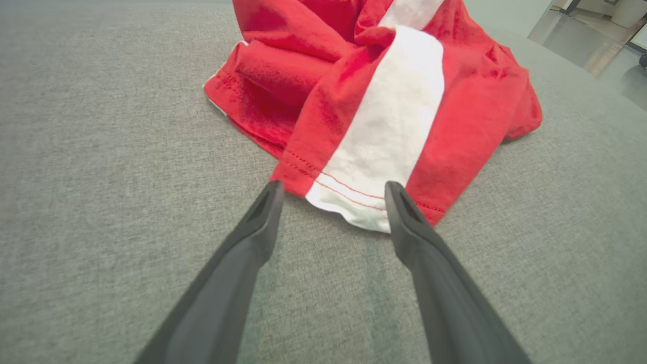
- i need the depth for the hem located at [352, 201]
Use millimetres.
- 121 millimetres.
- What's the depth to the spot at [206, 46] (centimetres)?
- 19.8 centimetres.
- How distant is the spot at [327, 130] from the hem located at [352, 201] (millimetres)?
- 36 millimetres.
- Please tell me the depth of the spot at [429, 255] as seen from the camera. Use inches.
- 2.9 inches.
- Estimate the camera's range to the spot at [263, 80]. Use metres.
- 0.129 metres.
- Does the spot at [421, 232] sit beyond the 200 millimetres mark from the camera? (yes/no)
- No.
